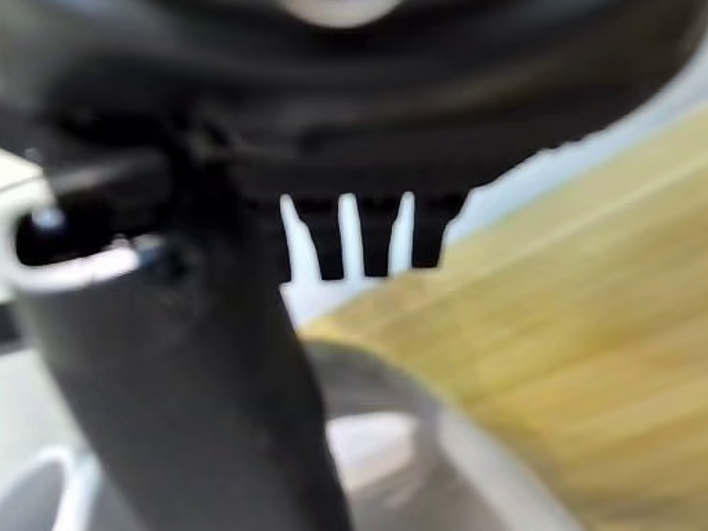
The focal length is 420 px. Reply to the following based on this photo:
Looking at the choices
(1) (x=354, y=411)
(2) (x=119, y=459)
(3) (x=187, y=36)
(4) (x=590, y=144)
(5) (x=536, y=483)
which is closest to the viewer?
(3) (x=187, y=36)

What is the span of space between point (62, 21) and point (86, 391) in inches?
1.74

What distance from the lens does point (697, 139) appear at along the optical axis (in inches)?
6.75

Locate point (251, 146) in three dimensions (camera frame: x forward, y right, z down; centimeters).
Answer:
(5.7, -1.3, -1.6)

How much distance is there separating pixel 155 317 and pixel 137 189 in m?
0.017

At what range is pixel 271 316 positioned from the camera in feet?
0.226

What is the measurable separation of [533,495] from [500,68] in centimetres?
8.4

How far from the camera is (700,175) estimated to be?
17.1 cm

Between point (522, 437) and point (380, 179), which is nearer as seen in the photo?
point (380, 179)

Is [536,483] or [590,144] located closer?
[536,483]

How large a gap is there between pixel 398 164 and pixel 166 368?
4.3cm

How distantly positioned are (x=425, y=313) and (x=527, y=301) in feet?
0.169

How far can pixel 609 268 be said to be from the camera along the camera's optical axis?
0.184m

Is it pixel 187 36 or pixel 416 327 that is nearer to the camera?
pixel 187 36

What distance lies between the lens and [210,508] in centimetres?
7.2

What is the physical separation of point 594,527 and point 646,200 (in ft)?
0.445

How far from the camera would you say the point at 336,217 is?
4.53 inches

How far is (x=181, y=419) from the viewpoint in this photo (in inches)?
2.44

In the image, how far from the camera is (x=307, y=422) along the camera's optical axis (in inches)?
3.11

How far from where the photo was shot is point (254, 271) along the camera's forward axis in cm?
6.5

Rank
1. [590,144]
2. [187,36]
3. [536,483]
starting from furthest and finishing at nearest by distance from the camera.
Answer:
1. [590,144]
2. [536,483]
3. [187,36]

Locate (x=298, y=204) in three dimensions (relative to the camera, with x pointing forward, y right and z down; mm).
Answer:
(111, -14, -16)

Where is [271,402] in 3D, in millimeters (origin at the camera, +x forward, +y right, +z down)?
(69, -14, 23)
